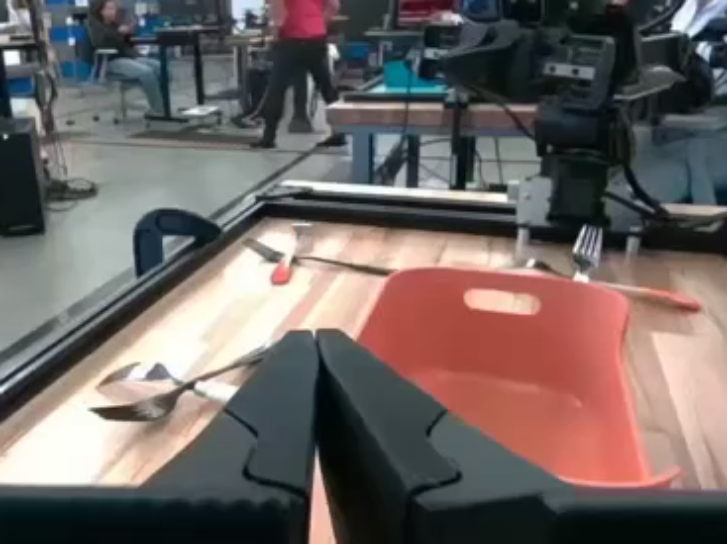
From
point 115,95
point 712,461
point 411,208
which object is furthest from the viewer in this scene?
point 115,95

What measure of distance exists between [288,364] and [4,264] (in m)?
3.339

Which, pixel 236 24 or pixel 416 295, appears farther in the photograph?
pixel 236 24

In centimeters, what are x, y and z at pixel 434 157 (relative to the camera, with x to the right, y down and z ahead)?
(32.3, -54.2, 309.1)

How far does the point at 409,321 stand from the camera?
44.6 centimetres

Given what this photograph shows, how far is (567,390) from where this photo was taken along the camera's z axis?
441mm

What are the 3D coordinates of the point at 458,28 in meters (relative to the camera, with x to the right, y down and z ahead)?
(0.085, -0.224, 0.601)

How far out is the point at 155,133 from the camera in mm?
5410

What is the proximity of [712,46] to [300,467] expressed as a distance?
1793mm

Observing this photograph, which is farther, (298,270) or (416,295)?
(298,270)

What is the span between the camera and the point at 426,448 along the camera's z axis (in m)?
0.068

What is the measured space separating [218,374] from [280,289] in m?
0.162

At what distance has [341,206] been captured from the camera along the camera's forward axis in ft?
2.622

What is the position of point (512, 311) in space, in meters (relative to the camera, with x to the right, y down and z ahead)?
(0.096, 0.026, 0.447)

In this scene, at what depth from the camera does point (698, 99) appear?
2.848 feet

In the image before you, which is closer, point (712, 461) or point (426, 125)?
point (712, 461)

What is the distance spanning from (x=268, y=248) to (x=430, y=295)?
29.5cm

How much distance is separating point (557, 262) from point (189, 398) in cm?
41.1

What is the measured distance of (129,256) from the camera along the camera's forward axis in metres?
3.055

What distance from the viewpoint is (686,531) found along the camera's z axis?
0.128ft

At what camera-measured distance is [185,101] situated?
228.90 inches

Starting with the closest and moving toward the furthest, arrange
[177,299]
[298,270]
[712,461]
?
1. [712,461]
2. [177,299]
3. [298,270]

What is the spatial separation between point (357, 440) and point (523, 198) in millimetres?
706
